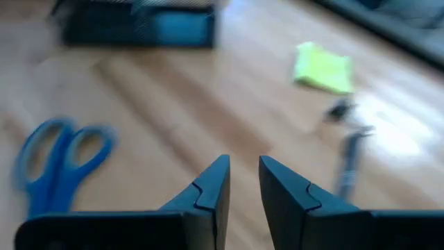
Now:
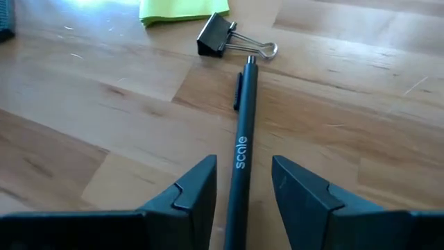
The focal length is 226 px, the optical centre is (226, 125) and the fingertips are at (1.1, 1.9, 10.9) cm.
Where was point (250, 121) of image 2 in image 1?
[355, 165]
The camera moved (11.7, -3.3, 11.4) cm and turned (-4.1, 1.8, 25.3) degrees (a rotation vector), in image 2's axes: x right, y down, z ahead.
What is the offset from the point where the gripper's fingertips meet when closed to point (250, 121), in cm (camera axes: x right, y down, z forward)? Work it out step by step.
Match in image 1: (355, 165)
Lens distortion: small
Without the rotation = (355, 165) rotated by (4.1, -1.8, -25.3) degrees = (347, 92)
Disparity in x = 347 - 250 = 97 px
Pixels from centre = 347 - 226 = 121 px
Depth = (focal length * move right - pixels from centre * move ahead) / disparity = (226 * 11.7 - 121 * 11.4) / 97 = (2644.2 - 1379.4) / 97 = 1264.8 / 97 = 13.0 cm
Right of the camera = (x - centre x) * depth / focal length = (250 - 226) * 13.0 / 226 = 1.4 cm
Down from the camera = (y - centre y) * depth / focal length = (121 - 125) * 13.0 / 226 = -0.2 cm
Offset = (right, down, depth) - fingertips = (1.4, -0.2, 13.0) - (1.1, 1.9, 10.9) = (0.3, -2.1, 2.1) cm
Is that point where the fingertips would close? no
